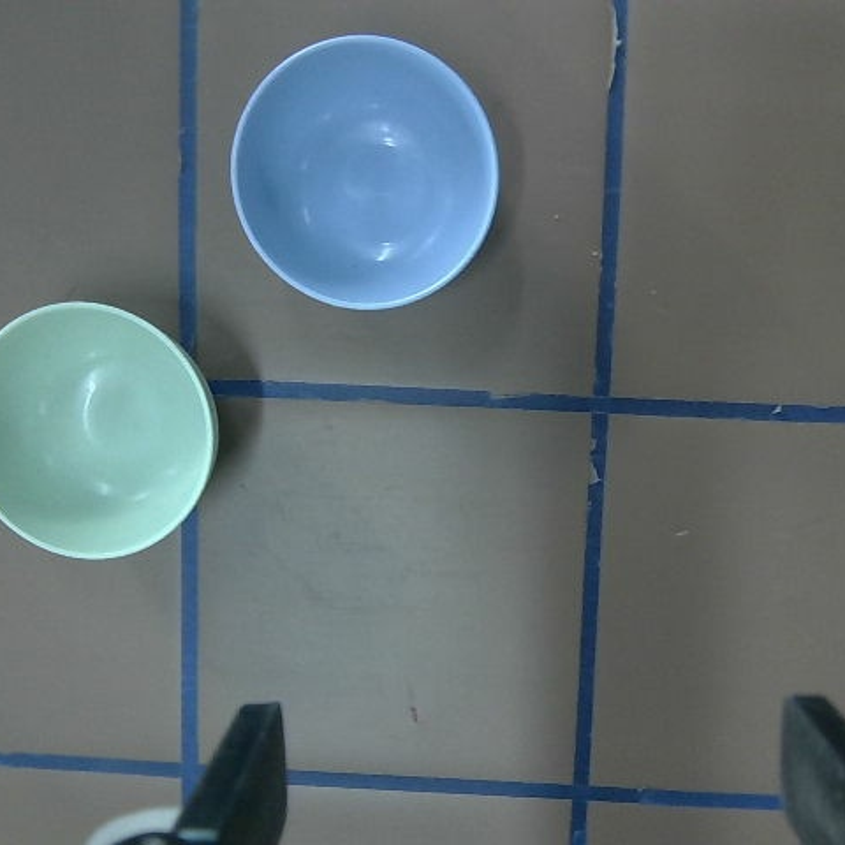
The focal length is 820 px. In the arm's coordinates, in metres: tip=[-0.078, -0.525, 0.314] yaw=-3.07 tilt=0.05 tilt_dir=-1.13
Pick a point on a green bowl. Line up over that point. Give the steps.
Green bowl: pixel (85, 412)
Going straight down, the gripper lands at: (500, 489)
Error right in the image ≈ -0.239 m
Error up in the image ≈ 0.049 m
Image right, in the arm's axes = (cos(yaw), sin(yaw)) = (cos(-3.07), sin(-3.07)) = (-0.997, -0.072)
Image up, in the arm's axes = (-sin(yaw), cos(yaw)) = (0.072, -0.997)
Move = error right × image right + error up × image up = -0.239 × (-0.997, -0.072) + 0.049 × (0.072, -0.997) = (0.242, -0.032) m
Target = tip + move = (-0.078, -0.525) + (0.242, -0.032) = (0.164, -0.557) m
Length of the move = √(0.242² + (-0.032)²) = 0.244 m
Already lined up (within 0.02 m)? 0.244 ≥ 0.02, so no
